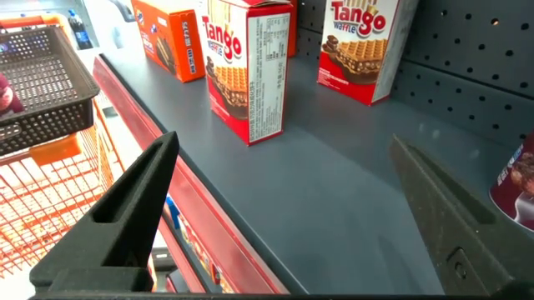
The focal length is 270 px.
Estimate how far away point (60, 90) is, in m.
0.58
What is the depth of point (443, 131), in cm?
30.4
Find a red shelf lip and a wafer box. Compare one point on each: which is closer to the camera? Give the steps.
Red shelf lip: pixel (251, 278), depth ≈ 19.0 cm
Wafer box: pixel (368, 24), depth ≈ 29.7 cm
Comparison: 19.0 < 29.7
Closer to the camera: red shelf lip
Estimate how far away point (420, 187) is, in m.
0.10
